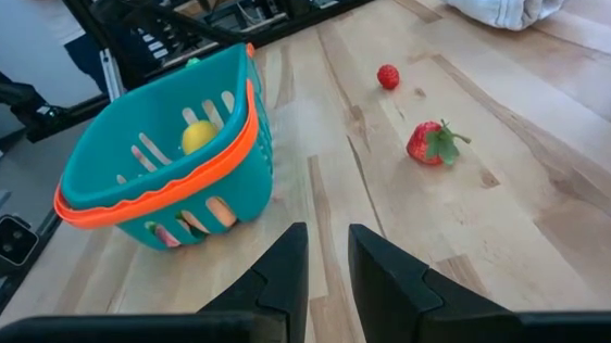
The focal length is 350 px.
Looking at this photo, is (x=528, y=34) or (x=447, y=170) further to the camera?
(x=528, y=34)

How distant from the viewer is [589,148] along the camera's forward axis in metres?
0.243

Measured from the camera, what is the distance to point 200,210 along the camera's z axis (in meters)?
0.268

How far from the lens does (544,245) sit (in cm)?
20.2

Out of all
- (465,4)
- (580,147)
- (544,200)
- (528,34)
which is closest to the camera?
(544,200)

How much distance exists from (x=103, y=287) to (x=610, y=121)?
0.428 m

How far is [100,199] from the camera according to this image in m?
0.243

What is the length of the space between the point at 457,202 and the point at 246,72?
0.676 feet

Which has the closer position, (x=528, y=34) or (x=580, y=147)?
(x=580, y=147)

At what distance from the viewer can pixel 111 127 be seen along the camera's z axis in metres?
0.369

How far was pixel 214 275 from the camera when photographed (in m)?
0.277

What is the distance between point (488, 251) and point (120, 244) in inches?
12.92

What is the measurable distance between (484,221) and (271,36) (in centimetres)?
57.6

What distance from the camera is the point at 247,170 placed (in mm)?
267

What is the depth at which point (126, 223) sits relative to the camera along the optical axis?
0.265 metres

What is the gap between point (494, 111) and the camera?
1.004 feet

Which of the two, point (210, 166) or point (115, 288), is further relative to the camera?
point (115, 288)

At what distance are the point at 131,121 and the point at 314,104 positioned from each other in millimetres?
212

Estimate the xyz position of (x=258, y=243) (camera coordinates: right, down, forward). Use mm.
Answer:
(-38, 59, 286)

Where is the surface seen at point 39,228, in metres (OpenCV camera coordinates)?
(-0.323, 0.069, 0.423)

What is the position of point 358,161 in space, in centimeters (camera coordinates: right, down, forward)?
(4.7, -0.9, 32.0)

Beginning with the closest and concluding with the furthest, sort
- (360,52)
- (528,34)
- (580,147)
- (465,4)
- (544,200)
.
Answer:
(544,200) → (580,147) → (528,34) → (465,4) → (360,52)

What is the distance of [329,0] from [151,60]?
0.384m
